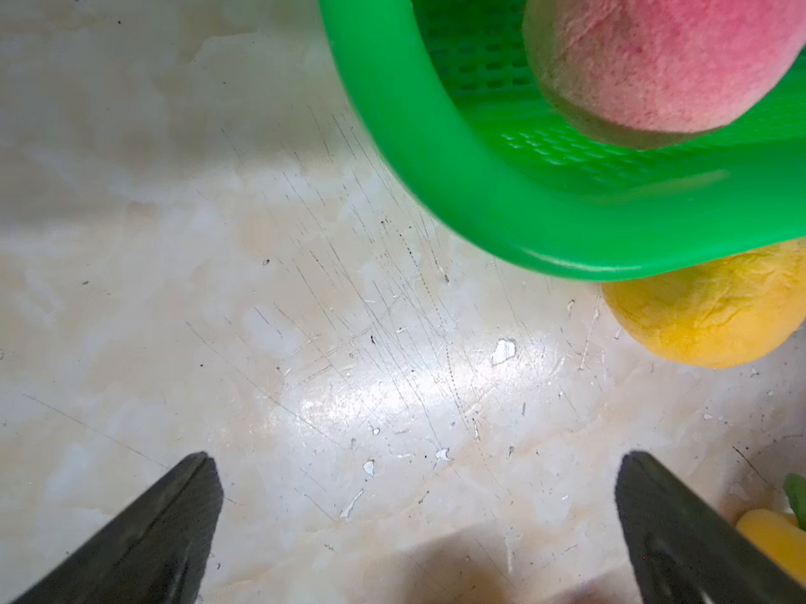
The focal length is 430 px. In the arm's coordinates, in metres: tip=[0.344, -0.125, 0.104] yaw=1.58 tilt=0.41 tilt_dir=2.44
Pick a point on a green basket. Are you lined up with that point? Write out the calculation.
Green basket: pixel (494, 162)
Where the gripper would land: (353, 333)
Error right in the picture ≈ 0.016 m
Error up in the picture ≈ 0.066 m
Picture right, in the arm's axes = (cos(yaw), sin(yaw)) = (cos(1.58), sin(1.58)) = (-0.009, 1.000)
Picture up, in the arm's axes = (-sin(yaw), cos(yaw)) = (-1.000, -0.009)
Move = error right * picture right + error up * picture up = 0.016 * (-0.009, 1.000) + 0.066 * (-1.000, -0.009) = (-0.066, 0.015) m
New position = tip + move = (0.344, -0.125) + (-0.066, 0.015) = (0.278, -0.110) m
Length of the move = sqrt((-0.066)^2 + 0.015^2) = 0.068 m
Lined up (within 0.02 m)? 0.068 >= 0.02, so no
